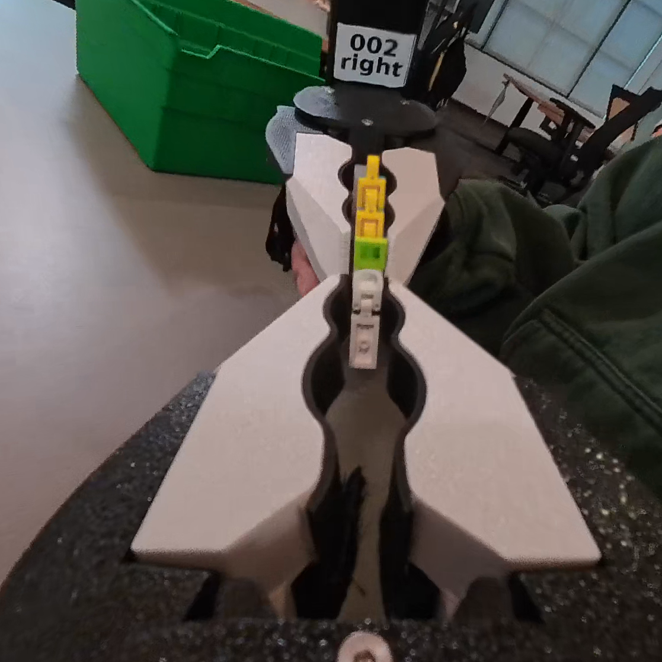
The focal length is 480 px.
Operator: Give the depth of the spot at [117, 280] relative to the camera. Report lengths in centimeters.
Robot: Estimated at 27.2 centimeters.
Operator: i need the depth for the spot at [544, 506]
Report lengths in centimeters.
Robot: Somewhere near 6.8 centimeters.
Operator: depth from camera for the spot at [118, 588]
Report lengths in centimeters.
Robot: Roughly 6.2 centimeters.
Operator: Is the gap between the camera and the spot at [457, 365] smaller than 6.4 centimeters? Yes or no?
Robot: no
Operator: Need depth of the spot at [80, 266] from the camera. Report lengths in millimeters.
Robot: About 269 millimeters from the camera.
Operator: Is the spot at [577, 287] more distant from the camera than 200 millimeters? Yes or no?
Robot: yes
